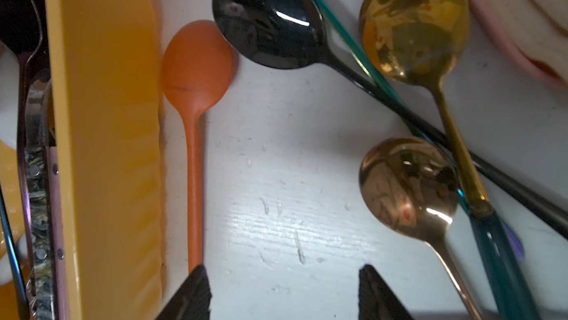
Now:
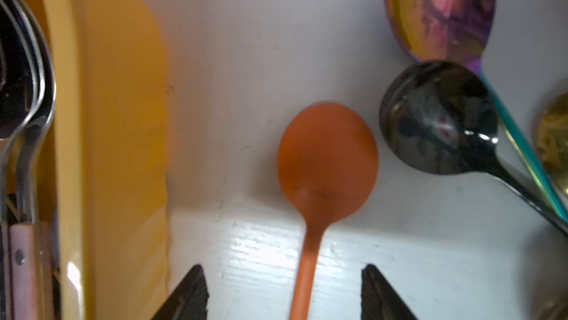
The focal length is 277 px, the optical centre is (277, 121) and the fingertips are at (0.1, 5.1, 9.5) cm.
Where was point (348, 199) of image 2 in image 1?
[209, 92]
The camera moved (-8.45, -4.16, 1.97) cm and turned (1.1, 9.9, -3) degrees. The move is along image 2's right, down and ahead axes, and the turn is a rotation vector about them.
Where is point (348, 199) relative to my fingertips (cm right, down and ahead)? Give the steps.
Match in image 1: (209, 92)
Lens distortion: small
Corrected for the turn = (209, 92) rotated by (-1.1, -9.9, 3) degrees = (157, 91)
Shift in x = 157 - 348 = -191 px
Pixels from centre = 157 - 277 = -120 px
Depth = (focal length * move right - pixels from centre * move ahead) / shift = (277 * (-8.45) - (-120) * 1.97) / (-191) = (-2340.65 - (-236.4)) / (-191) = -2104.25 / (-191) = 11.0 cm
Right of the camera ≈ 2.8 cm
Down from the camera ≈ 2.9 cm
Offset = (right, down, depth) - fingertips = (2.8, 2.9, 11.0) - (0.1, 5.1, 9.5) = (2.7, -2.2, 1.5) cm
Between the fingers? no
